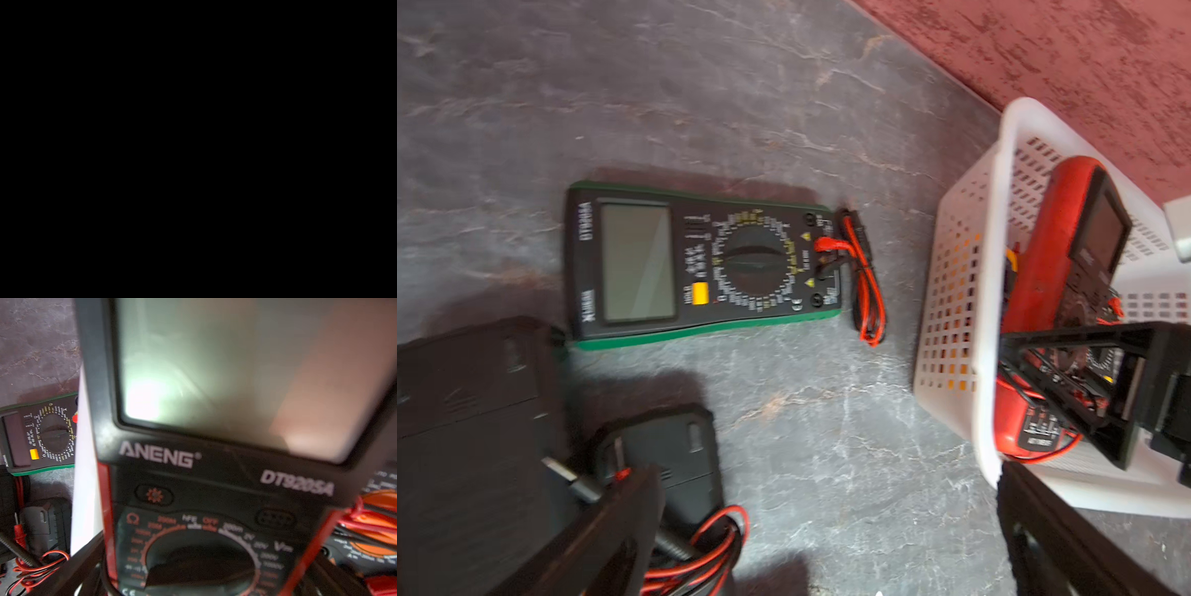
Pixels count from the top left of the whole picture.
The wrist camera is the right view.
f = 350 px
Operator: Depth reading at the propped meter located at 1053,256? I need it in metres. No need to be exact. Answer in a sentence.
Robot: The propped meter located at 1053,256 is at a depth of 0.22m.
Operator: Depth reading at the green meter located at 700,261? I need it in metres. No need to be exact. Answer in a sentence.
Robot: The green meter located at 700,261 is at a depth of 0.21m.
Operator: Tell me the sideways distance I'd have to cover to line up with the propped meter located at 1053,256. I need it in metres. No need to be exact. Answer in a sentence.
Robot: With respect to the gripper tips, the lateral displacement of the propped meter located at 1053,256 is 0.14m right.
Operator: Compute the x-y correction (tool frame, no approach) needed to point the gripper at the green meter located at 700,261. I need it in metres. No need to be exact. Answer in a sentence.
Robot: The in-plane displacement between the gripper axis and the green meter located at 700,261 amounts to 0.08m left and 0.00m up.
